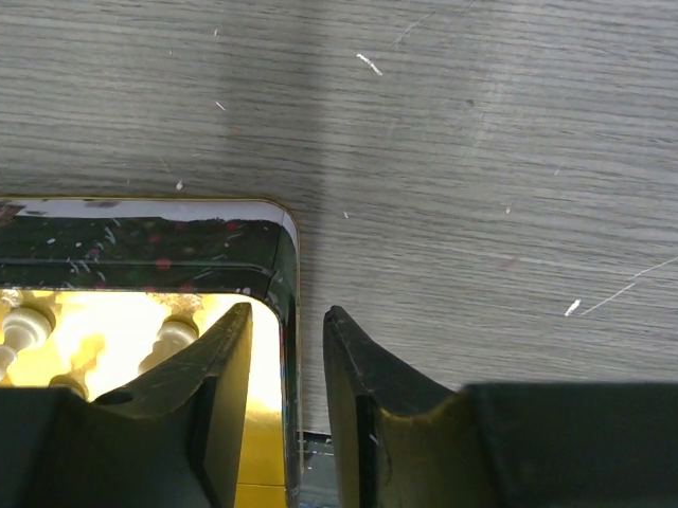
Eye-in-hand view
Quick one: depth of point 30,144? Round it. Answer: About 15 cm
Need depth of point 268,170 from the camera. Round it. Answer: About 16 cm
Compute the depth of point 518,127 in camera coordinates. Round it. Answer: About 15 cm
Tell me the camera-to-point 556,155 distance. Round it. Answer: About 16 cm
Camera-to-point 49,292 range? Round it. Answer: About 18 cm
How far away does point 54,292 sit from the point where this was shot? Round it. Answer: About 18 cm
